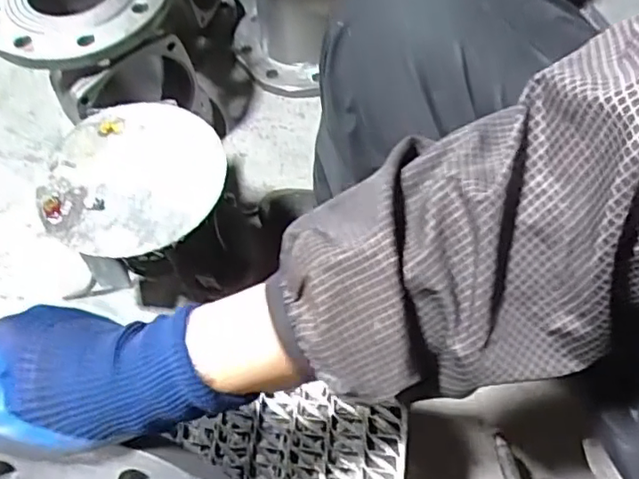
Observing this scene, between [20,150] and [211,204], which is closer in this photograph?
[211,204]

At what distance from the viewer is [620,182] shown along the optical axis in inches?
8.03

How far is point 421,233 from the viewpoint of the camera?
25.4 centimetres

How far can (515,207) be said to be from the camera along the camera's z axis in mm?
250

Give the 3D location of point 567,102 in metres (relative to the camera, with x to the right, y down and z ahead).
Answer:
(0.090, -0.049, 0.222)

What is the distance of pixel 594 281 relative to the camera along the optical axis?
230 mm

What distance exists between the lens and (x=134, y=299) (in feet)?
2.427

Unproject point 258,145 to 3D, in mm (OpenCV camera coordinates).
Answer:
(-86, -133, 868)

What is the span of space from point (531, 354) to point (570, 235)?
5.8 centimetres

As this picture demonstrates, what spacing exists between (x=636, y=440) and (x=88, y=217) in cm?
43.3

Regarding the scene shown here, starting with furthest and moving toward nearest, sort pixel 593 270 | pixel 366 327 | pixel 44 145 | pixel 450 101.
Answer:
pixel 44 145
pixel 450 101
pixel 366 327
pixel 593 270

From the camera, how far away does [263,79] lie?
3.014ft

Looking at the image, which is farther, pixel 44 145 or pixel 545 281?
pixel 44 145

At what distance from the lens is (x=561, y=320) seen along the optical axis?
0.256 metres

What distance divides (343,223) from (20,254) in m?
0.637

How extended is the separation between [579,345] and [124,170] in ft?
1.368

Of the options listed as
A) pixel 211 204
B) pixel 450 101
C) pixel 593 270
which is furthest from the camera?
pixel 211 204

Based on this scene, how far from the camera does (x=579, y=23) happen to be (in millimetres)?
313

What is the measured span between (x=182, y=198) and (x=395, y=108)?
266 millimetres

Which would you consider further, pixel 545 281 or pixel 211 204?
pixel 211 204

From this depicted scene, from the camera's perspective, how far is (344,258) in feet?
0.819

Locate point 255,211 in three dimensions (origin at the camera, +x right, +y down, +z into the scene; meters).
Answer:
(-0.080, -0.035, 0.772)
